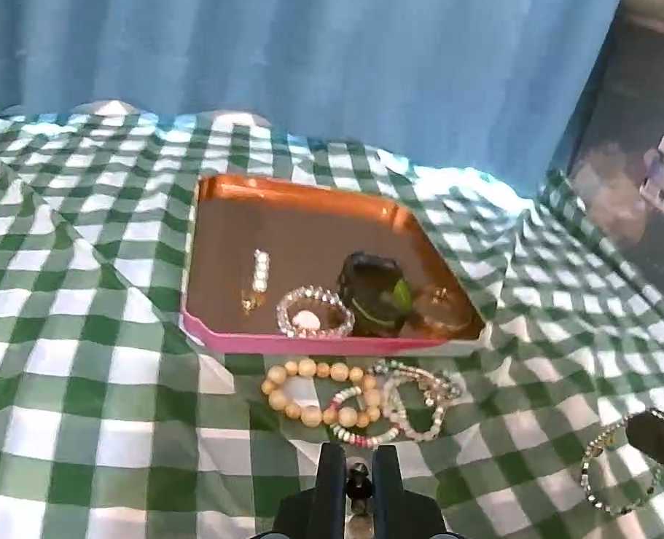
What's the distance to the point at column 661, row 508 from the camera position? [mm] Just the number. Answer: 255
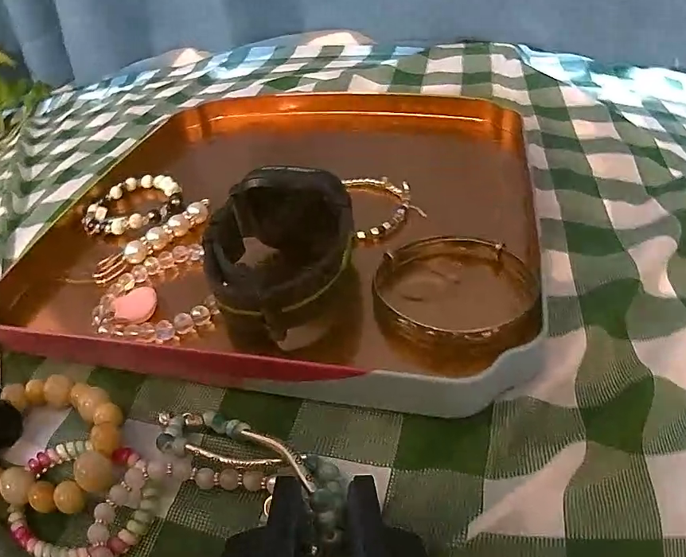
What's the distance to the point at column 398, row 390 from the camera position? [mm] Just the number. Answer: 135
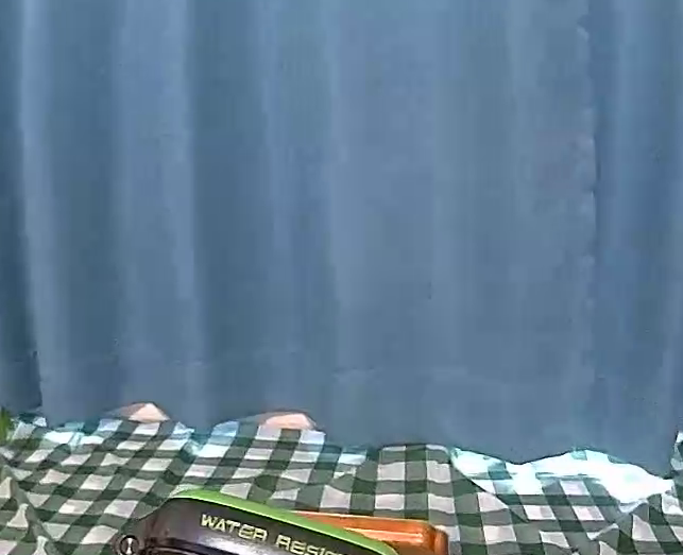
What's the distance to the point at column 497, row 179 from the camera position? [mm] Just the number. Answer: 705
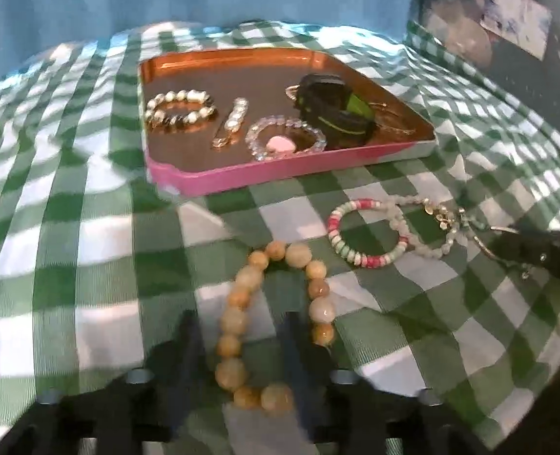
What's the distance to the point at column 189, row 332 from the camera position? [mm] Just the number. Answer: 94
